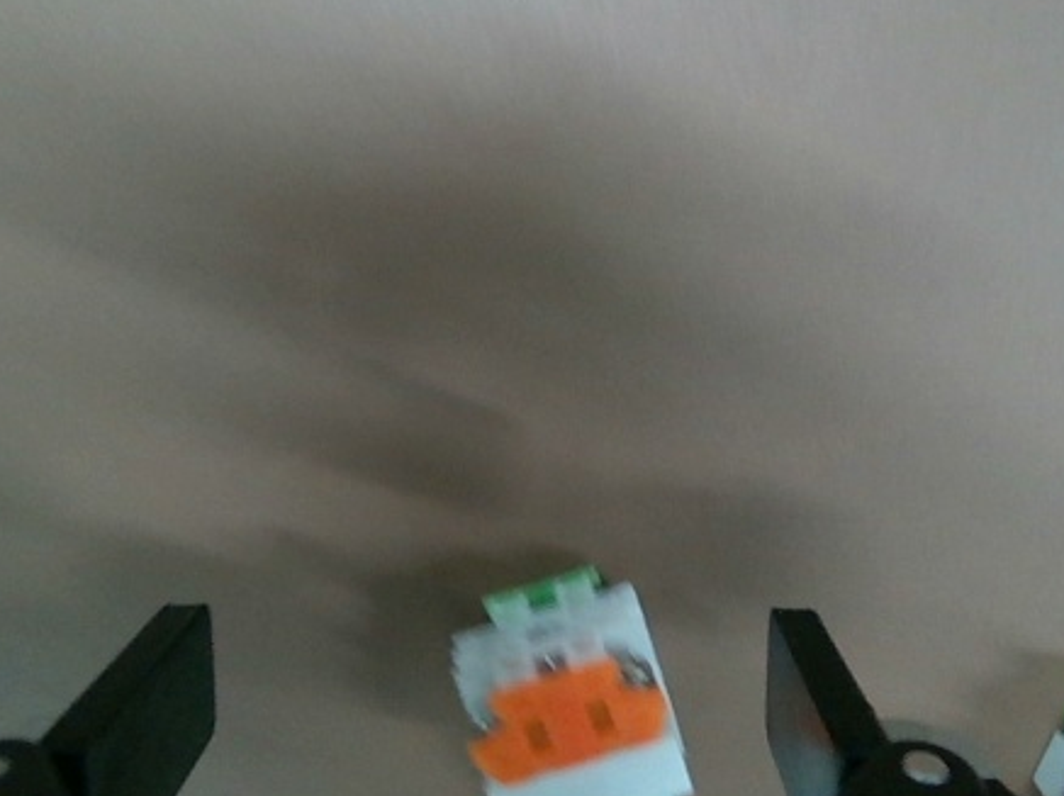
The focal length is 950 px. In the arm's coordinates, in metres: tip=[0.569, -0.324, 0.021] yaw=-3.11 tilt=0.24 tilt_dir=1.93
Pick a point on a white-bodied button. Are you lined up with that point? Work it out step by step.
White-bodied button: pixel (570, 714)
Going straight down, the gripper lands at: (491, 540)
Error right in the image ≈ 0.013 m
Error up in the image ≈ -0.020 m
Image right, in the arm's axes = (cos(yaw), sin(yaw)) = (cos(-3.11), sin(-3.11)) = (-1.000, -0.032)
Image up, in the arm's axes = (-sin(yaw), cos(yaw)) = (0.032, -1.000)
Move = error right × image right + error up × image up = 0.013 × (-1.000, -0.032) + (-0.020) × (0.032, -1.000) = (-0.014, 0.020) m
Goal = tip + move = (0.569, -0.324) + (-0.014, 0.020) = (0.555, -0.304) m
Distance to move = √((-0.014)² + 0.020²) = 0.024 m
Lined up (within 0.02 m)? 0.024 ≥ 0.02, so no
